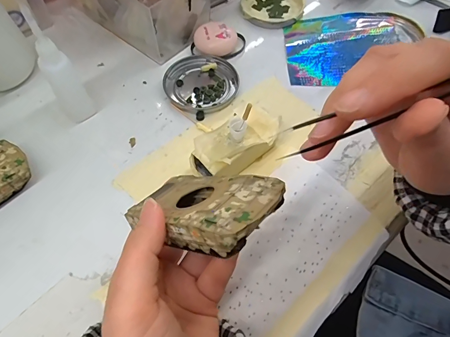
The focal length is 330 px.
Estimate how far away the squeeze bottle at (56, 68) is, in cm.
29.1
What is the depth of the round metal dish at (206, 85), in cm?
35.2
